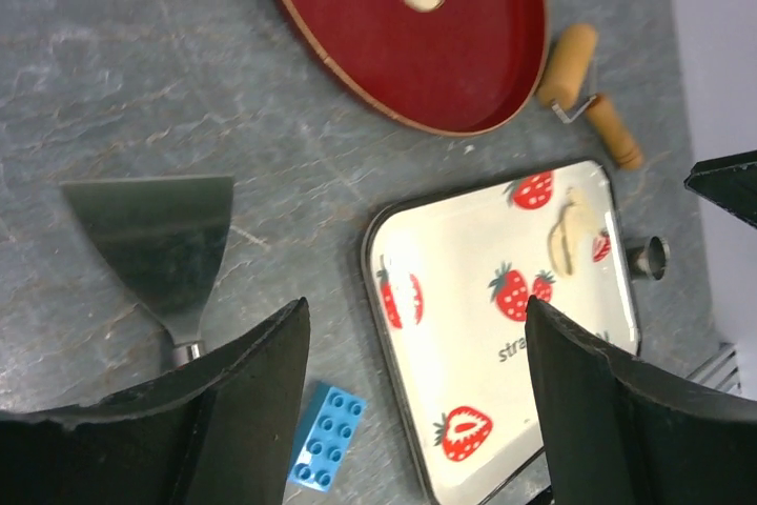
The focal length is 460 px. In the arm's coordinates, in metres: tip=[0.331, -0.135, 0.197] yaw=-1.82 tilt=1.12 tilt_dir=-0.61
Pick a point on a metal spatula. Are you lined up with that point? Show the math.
Metal spatula: pixel (154, 220)
Where the gripper would land if it went straight down: (256, 311)
Error right in the image ≈ -0.062 m
Error up in the image ≈ 0.053 m
Image right, in the arm's axes = (cos(yaw), sin(yaw)) = (cos(-1.82), sin(-1.82)) = (-0.247, -0.969)
Image up, in the arm's axes = (-sin(yaw), cos(yaw)) = (0.969, -0.247)
Move = error right × image right + error up × image up = -0.062 × (-0.247, -0.969) + 0.053 × (0.969, -0.247) = (0.067, 0.047) m
Target = tip + move = (0.331, -0.135) + (0.067, 0.047) = (0.398, -0.088) m
Distance to move = √(0.067² + 0.047²) = 0.082 m
Lined up (within 0.02 m)? 0.082 ≥ 0.02, so no
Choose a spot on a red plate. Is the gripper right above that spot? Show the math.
Red plate: pixel (442, 65)
Where the gripper would land if it went straight down: (256, 311)
Error right in the image ≈ 0.148 m
Error up in the image ≈ 0.216 m
Image right, in the arm's axes = (cos(yaw), sin(yaw)) = (cos(-1.82), sin(-1.82)) = (-0.247, -0.969)
Image up, in the arm's axes = (-sin(yaw), cos(yaw)) = (0.969, -0.247)
Move = error right × image right + error up × image up = 0.148 × (-0.247, -0.969) + 0.216 × (0.969, -0.247) = (0.173, -0.197) m
Target = tip + move = (0.331, -0.135) + (0.173, -0.197) = (0.504, -0.332) m
Distance to move = √(0.173² + (-0.197)²) = 0.262 m
Lined up (within 0.02 m)? 0.262 ≥ 0.02, so no
